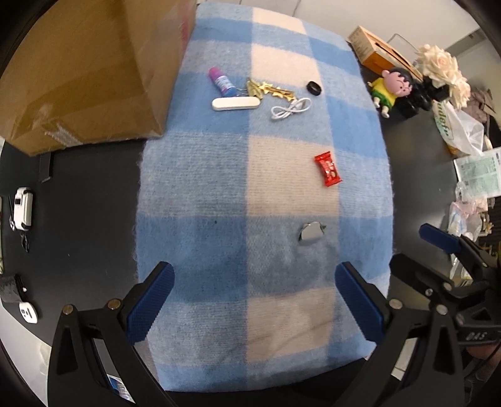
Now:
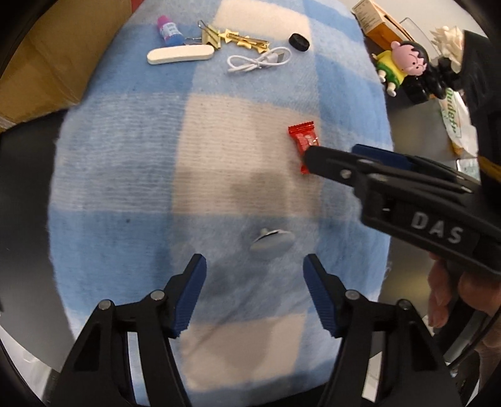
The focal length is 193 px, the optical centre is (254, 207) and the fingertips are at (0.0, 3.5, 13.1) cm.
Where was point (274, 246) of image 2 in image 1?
[311, 236]
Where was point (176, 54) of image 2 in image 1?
[234, 104]
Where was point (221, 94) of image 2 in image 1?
[270, 135]
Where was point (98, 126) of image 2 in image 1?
[182, 155]
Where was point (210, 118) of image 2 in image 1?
[265, 152]
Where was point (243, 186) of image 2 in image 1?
[290, 197]
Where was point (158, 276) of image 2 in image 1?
[236, 260]
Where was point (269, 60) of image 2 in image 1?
[297, 108]
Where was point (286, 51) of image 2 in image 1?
[307, 100]
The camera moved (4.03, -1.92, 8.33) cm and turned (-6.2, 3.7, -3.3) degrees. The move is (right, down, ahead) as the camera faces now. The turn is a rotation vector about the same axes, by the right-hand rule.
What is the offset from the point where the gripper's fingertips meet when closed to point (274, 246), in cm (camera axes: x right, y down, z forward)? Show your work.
In image 1: (311, 236)
Lens distortion: small
With the camera's turn undone = (311, 236) rotated by (6.2, -3.7, 3.3) degrees = (296, 217)
Parallax in y = 217 − 246 = -29 px
Pixels from centre = 217 − 207 = 10 px
Depth = (focal length × move down − pixels from centre × move ahead) / parallax = (193 × (-1.92) − 10 × 8.33) / (-29) = (-370.56 − 83.3) / (-29) = -453.86 / (-29) = 15.7 cm
Right of the camera = (x − centre x) × depth / focal length = (274 − 254) × 15.7 / 193 = 1.6 cm
Down from the camera = (y − centre y) × depth / focal length = (246 − 207) × 15.7 / 193 = 3.2 cm
Offset = (right, down, depth) − fingertips = (1.6, 3.2, 15.7) − (0.0, 3.5, 13.1) = (1.6, -0.3, 2.6) cm
Between the fingers? no
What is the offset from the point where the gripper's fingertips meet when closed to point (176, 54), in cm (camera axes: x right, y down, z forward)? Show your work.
In image 1: (234, 104)
Lens distortion: too large to triangulate
Depth by eye ≈ 12.3 cm
Right of the camera ≈ -7.2 cm
Down from the camera ≈ -13.9 cm
Offset = (right, down, depth) − fingertips = (-7.2, -13.9, 12.3) − (0.0, 3.5, 13.1) = (-7.2, -17.4, -0.8) cm
Between the fingers? no
